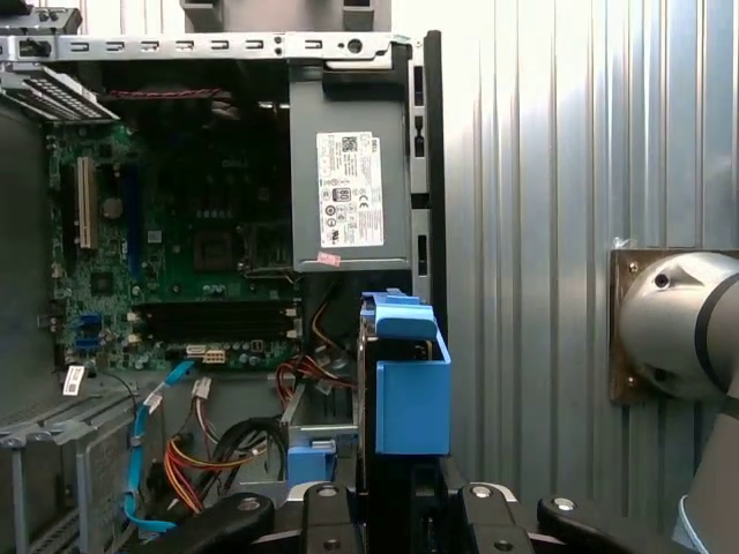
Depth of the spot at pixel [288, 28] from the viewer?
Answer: ~45.7 cm
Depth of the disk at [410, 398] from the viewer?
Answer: ~11.9 cm
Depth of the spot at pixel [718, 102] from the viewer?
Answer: ~48.2 cm
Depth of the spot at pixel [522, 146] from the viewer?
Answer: ~47.4 cm
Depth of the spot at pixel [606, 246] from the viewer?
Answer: ~47.9 cm
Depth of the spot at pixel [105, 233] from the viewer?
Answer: ~44.1 cm
